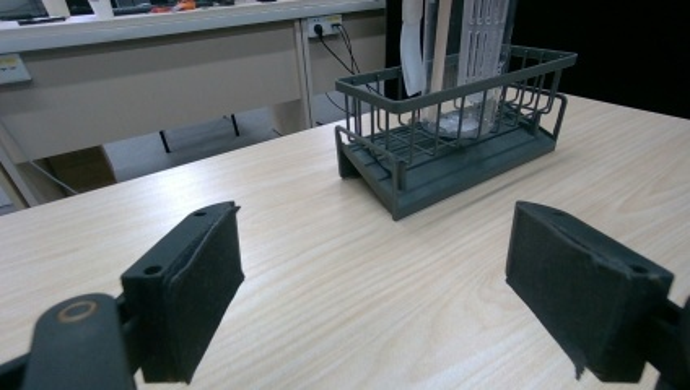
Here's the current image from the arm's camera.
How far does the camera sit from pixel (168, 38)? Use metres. 1.317m
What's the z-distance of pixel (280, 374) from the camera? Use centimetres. 19.7cm
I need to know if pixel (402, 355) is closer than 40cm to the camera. yes
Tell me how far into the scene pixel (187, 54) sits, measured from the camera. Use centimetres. 138.1cm
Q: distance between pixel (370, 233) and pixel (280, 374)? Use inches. 5.4in
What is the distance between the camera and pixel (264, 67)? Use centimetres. 157.1cm
